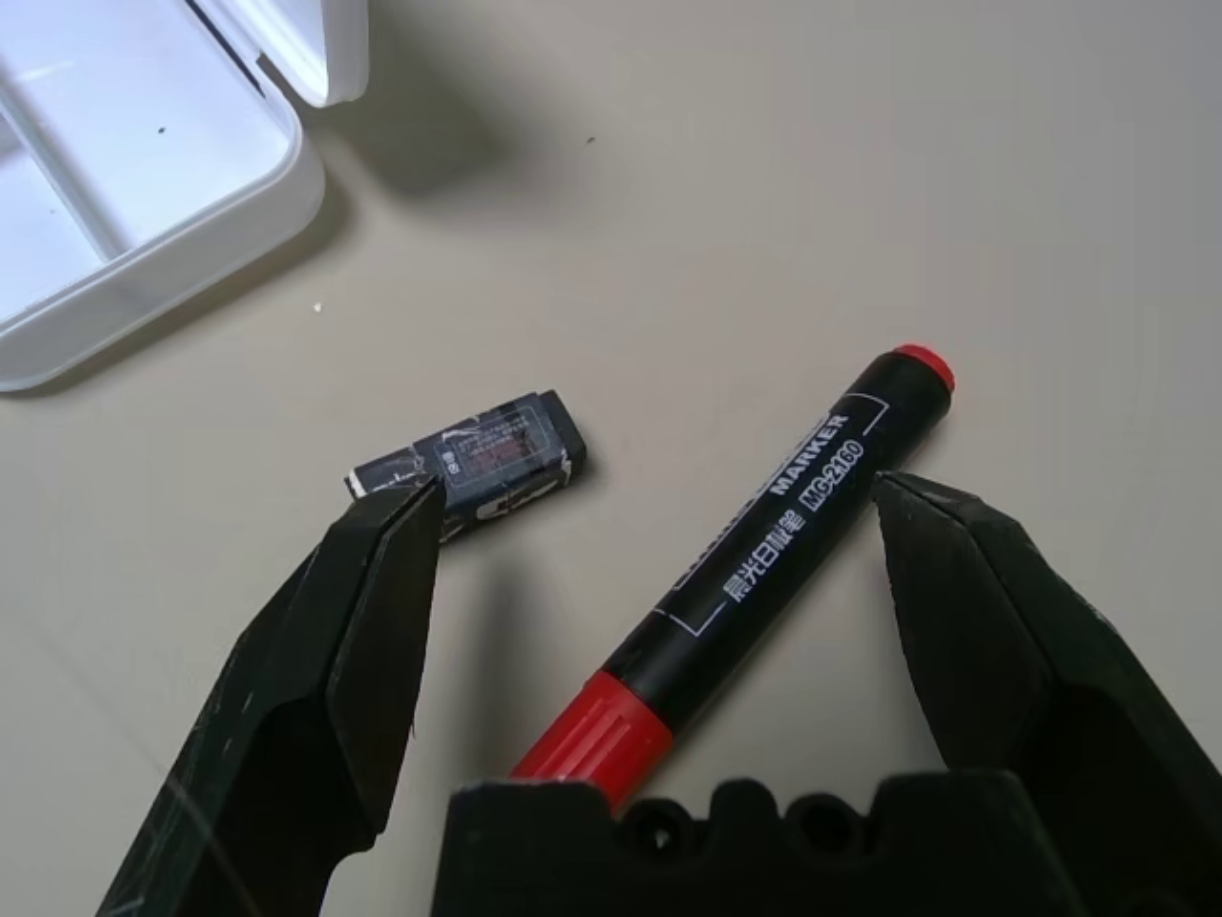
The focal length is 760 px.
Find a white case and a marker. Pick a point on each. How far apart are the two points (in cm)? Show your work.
White case: pixel (155, 172), depth ≈ 16.8 cm
Marker: pixel (673, 663), depth ≈ 12.4 cm
Offset across the image ≈ 14.9 cm
Depth offset = 16.8 - 12.4 = 4.4 cm
Distance = √(offset across the image² + depth offset²) = √(14.9² + 4.4²) = 15.5 cm
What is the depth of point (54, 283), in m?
0.154
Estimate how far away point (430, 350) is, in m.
0.157
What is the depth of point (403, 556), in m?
0.102
